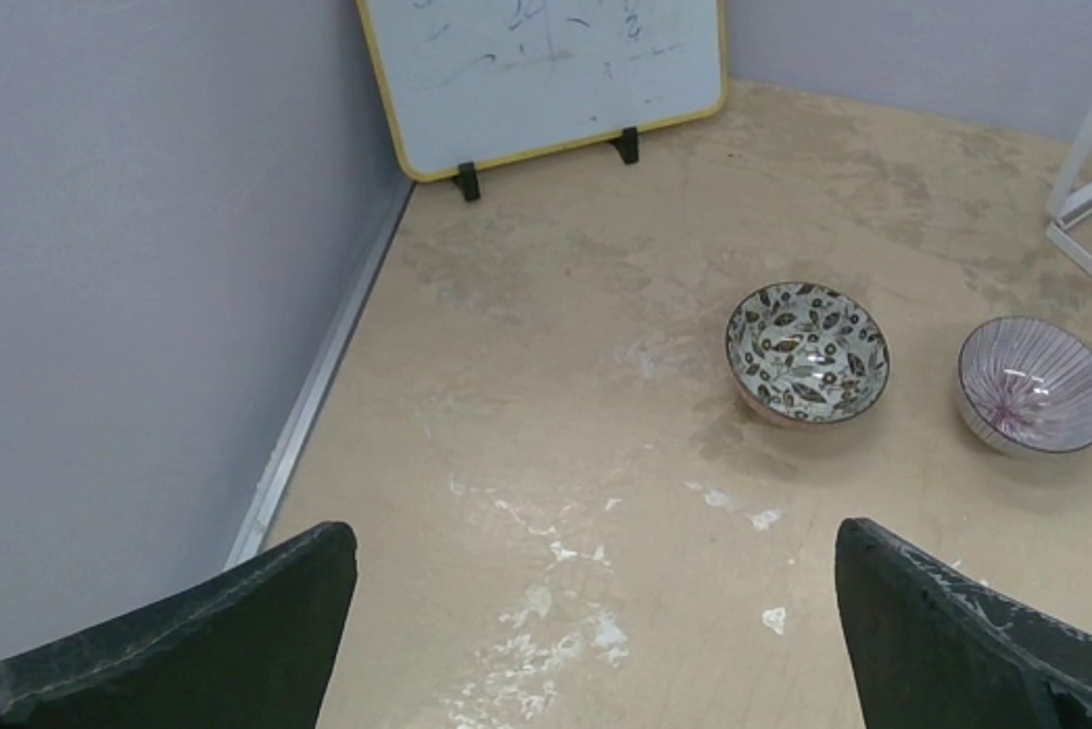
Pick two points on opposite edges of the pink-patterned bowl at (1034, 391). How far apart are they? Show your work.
Actual size ~ 10.0 cm
Opposite edges: (1035, 320), (1035, 454)
Apparent size = 454 - 320 = 134 px
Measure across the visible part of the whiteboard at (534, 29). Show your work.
Actual size ~ 29.6 cm
Opposite edges: (368, 36), (721, 23)
Apparent size = sqrt((721 - 368)**2 + (36 - 23)**2) = 353 px
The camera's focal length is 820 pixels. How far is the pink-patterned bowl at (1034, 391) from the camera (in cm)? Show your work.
Depth = focal length * actual size / apparent size = 820 * 10.0 / 134 = 61.2 cm
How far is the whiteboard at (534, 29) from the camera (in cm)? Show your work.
Depth = focal length * actual size / apparent size = 820 * 29.6 / 353 = 68.8 cm
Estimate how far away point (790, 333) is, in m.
0.620
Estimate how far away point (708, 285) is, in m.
0.663
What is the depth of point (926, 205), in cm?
72.9
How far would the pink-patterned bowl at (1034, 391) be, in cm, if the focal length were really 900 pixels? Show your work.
Depth = focal length * actual size / apparent size = 900 * 10.0 / 134 = 67.2 cm
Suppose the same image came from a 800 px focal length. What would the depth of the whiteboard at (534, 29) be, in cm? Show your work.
Depth = focal length * actual size / apparent size = 800 * 29.6 / 353 = 67.1 cm
